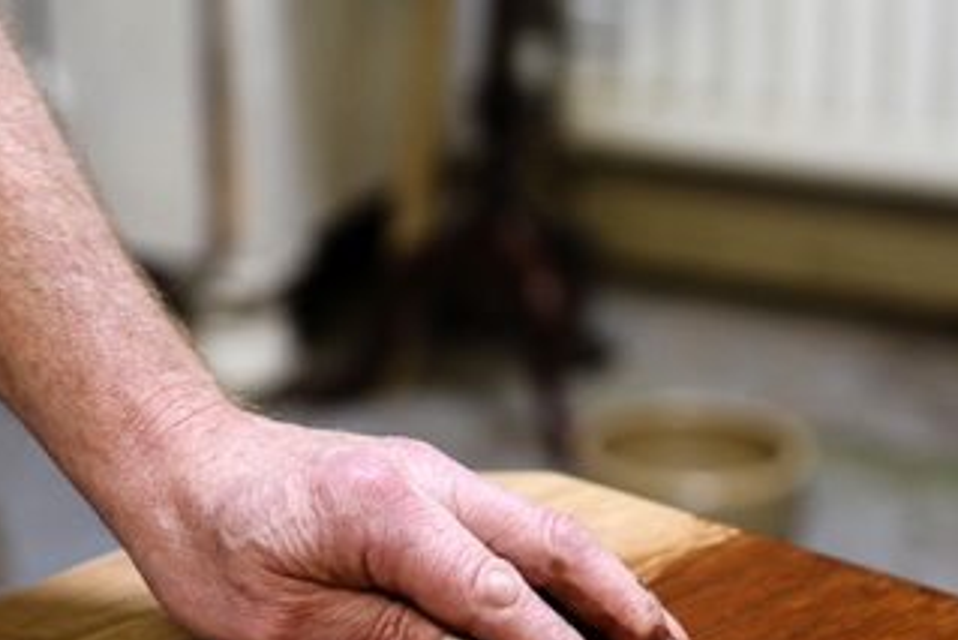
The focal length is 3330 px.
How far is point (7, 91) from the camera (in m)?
1.697
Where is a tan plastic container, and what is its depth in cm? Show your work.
Pixel: (701, 458)
Endpoints: (578, 428), (812, 479)
Apparent size = √((812 − 578)² + (479 − 428)²) = 239 px
Actual size ≈ 25.0 cm
Depth = focal length × actual size ÷ apparent size = 3330 × 25.0 ÷ 239 = 348.3 cm
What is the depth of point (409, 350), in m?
4.264
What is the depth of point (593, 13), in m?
4.264
